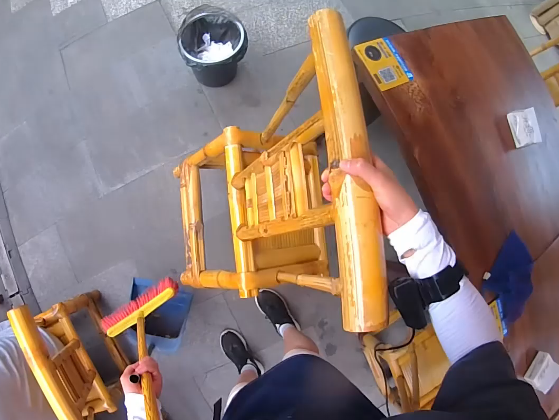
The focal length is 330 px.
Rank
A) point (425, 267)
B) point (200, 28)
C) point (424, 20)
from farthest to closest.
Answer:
point (424, 20) > point (200, 28) > point (425, 267)

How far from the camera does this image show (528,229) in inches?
28.73

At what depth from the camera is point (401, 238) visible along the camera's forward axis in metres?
0.387

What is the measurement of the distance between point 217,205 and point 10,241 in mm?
1082

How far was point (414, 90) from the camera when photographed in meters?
0.689

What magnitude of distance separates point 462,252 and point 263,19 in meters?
1.405

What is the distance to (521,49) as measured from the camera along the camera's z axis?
2.488 feet

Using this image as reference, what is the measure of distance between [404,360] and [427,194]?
27.06 inches

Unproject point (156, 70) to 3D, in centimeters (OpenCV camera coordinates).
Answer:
(-56.8, -66.8, 136.1)

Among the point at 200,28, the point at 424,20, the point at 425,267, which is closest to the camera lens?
the point at 425,267

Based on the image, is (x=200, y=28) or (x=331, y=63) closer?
(x=331, y=63)

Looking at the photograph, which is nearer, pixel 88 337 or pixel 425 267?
pixel 425 267

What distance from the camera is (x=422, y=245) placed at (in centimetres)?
36.6

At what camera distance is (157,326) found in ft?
3.664

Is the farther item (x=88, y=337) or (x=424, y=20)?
(x=424, y=20)

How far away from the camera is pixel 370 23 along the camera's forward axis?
102.2cm

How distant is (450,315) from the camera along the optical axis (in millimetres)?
357

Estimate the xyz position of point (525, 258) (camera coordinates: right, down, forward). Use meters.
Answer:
(0.677, 0.120, 0.690)

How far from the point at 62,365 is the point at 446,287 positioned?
874 millimetres

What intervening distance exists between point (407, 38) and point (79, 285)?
1568 millimetres

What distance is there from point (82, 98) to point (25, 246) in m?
0.769

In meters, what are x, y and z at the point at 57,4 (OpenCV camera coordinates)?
(-1.272, -1.257, 1.301)

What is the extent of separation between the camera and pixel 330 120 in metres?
0.409
